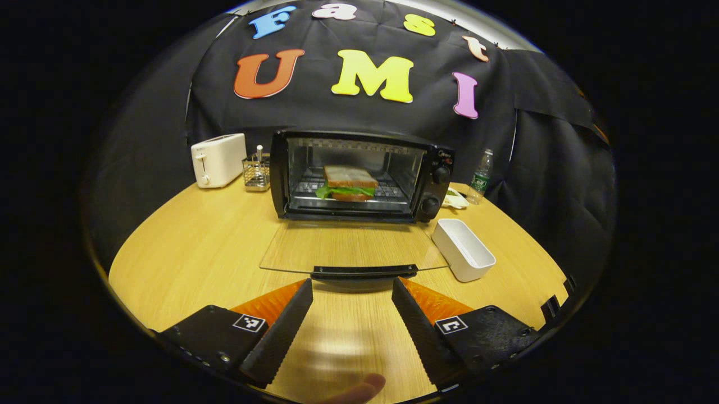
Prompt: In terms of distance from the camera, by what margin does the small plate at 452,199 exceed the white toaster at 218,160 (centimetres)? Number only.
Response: 12.0

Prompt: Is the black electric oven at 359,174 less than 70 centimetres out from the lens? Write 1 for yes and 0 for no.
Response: 1

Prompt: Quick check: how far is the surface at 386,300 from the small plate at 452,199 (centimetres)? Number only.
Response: 40.8

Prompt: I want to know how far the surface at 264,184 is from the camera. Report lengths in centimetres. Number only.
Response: 42.5

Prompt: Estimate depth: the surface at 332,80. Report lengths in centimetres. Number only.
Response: 51.7

